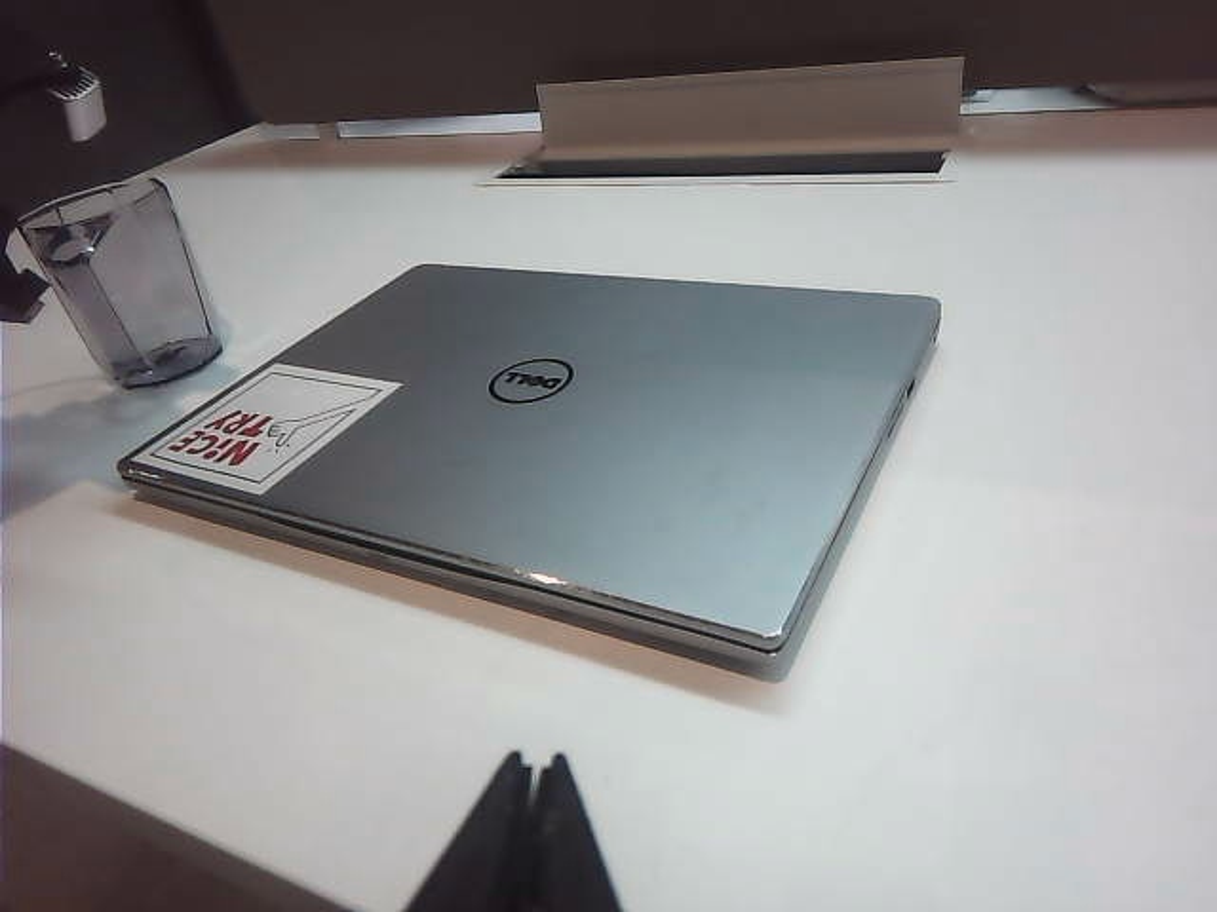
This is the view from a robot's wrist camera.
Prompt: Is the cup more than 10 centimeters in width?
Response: no

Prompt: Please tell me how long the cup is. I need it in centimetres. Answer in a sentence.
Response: A ruler laid along the cup would read about 11 centimeters.

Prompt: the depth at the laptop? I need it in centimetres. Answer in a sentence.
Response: In camera coordinates, the laptop has a depth of 35 centimeters.

